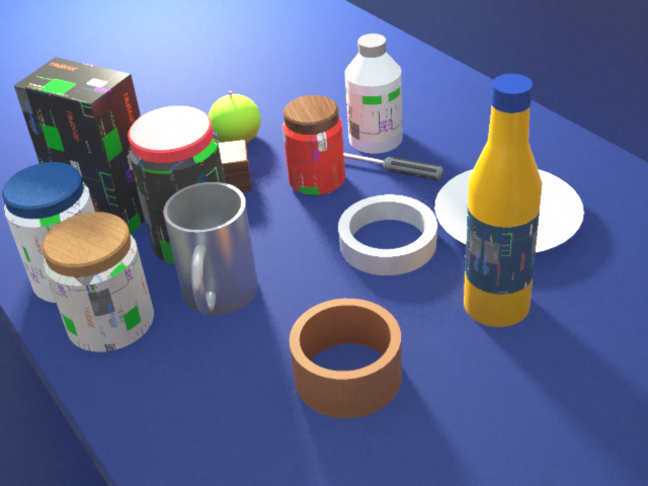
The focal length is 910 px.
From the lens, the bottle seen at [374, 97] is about 99.3 centimeters away.
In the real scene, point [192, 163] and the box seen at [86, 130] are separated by 12.0 centimeters, point to point.
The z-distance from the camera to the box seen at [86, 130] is 87.4 centimeters.
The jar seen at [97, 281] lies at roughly 76.9 centimeters from the camera.
